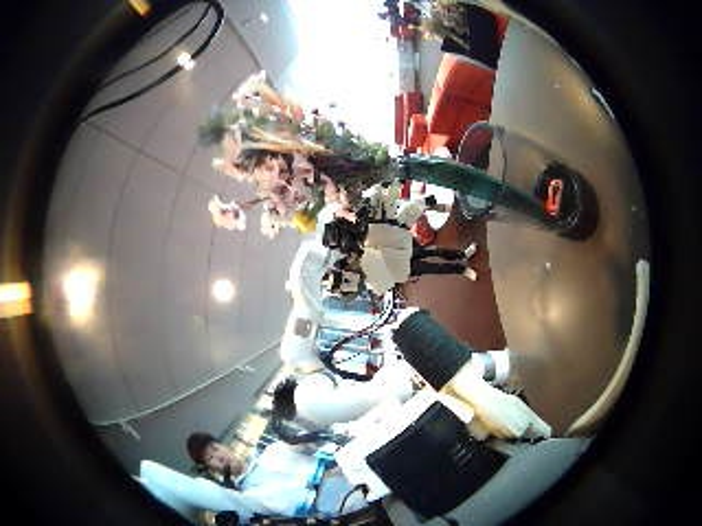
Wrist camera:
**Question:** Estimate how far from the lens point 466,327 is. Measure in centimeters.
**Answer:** That's 153.7 cm.

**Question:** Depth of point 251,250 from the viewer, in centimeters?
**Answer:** Depth: 211.1 cm.

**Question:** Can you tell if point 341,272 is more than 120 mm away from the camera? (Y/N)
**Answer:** Y.

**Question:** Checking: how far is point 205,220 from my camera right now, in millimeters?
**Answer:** The depth is 1362 mm.

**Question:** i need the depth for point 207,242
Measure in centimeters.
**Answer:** 141.1 cm from the camera.

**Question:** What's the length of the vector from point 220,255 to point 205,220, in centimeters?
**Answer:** 43.3 cm or so.

